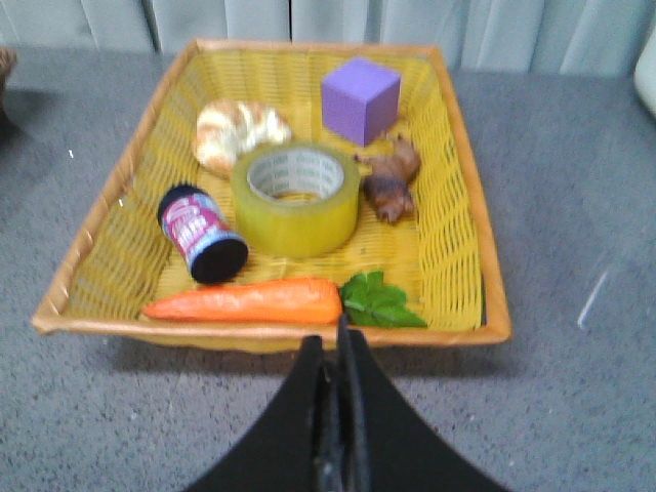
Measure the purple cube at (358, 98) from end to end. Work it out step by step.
Physical size ~ 9.0 cm
Edge pixels: (322, 81), (395, 117)
Size in the image = sqrt((395 - 322)**2 + (117 - 81)**2) = 81 px
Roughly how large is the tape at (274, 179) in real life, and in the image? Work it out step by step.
Physical size ~ 10.0 cm
Edge pixels: (234, 200), (357, 200)
Size in the image = 357 - 234 = 123 px
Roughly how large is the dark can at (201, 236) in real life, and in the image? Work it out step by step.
Physical size ~ 8.7 cm
Edge pixels: (168, 192), (232, 277)
Size in the image = sqrt((232 - 168)**2 + (277 - 192)**2) = 106 px
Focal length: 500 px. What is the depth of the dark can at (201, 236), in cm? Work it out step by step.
Distance from the camera = focal length * physical size / size in the image = 500 * 8.7 / 106 = 41.0 cm
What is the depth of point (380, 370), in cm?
9.3
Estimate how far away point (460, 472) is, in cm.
6.3
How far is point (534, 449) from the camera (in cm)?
32.0
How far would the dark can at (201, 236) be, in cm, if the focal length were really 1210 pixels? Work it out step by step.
Distance from the camera = focal length * physical size / size in the image = 1210 * 8.7 / 106 = 99.3 cm
